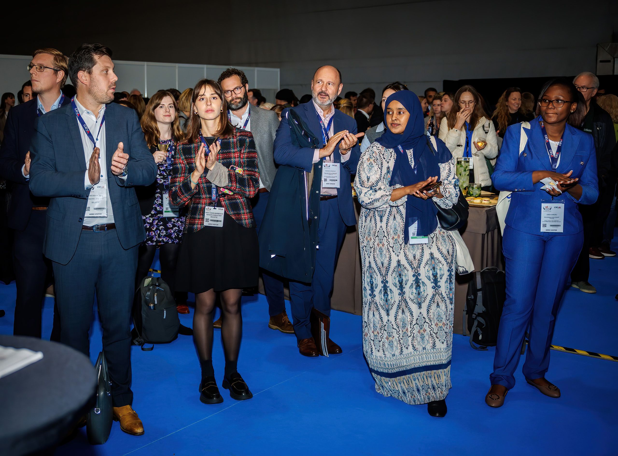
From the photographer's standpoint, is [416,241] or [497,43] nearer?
[416,241]

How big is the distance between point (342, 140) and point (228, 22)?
41.1 feet

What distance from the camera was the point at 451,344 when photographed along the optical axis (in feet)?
9.12

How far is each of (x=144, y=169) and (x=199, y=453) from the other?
1327 millimetres

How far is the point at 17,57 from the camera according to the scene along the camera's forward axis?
8820mm

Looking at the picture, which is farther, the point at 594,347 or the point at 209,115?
the point at 594,347

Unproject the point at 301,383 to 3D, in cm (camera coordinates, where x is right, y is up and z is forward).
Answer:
(-5, -92, 309)

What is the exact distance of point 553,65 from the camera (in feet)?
31.8

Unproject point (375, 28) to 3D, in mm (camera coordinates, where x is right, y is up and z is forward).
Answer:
(1509, 4525, 11836)

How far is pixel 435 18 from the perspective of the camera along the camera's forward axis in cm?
1096

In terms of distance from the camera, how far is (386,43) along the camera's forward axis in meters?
11.7

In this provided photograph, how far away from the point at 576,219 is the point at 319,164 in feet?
4.83

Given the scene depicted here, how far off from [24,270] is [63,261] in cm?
76

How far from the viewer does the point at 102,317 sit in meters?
2.47

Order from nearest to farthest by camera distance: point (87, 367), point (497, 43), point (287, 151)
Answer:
1. point (87, 367)
2. point (287, 151)
3. point (497, 43)

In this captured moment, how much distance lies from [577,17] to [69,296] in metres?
9.99

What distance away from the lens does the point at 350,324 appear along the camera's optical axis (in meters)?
4.07

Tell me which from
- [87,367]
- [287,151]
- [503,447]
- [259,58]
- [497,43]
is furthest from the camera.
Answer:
[259,58]

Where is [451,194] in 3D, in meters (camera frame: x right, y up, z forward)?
(0.74, 0.17, 2.70)

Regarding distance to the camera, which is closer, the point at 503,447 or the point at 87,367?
the point at 87,367

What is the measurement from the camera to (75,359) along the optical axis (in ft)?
3.64

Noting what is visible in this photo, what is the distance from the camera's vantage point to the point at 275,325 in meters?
3.96

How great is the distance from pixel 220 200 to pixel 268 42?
471 inches
